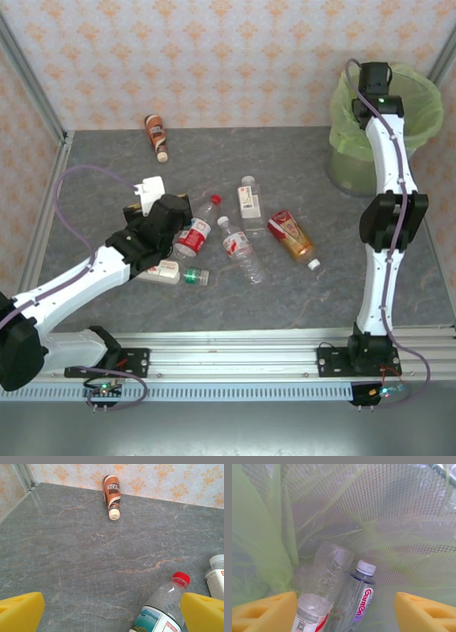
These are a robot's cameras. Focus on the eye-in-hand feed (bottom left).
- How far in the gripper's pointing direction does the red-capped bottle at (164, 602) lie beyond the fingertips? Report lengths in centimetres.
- 9.9 cm.
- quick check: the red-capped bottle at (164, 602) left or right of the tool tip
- Right.
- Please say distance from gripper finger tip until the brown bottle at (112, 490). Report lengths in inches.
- 15.4 in.
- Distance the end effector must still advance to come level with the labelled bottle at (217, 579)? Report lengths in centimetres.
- 15.3 cm.
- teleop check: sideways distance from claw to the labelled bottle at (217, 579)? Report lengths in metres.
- Right 0.211 m.
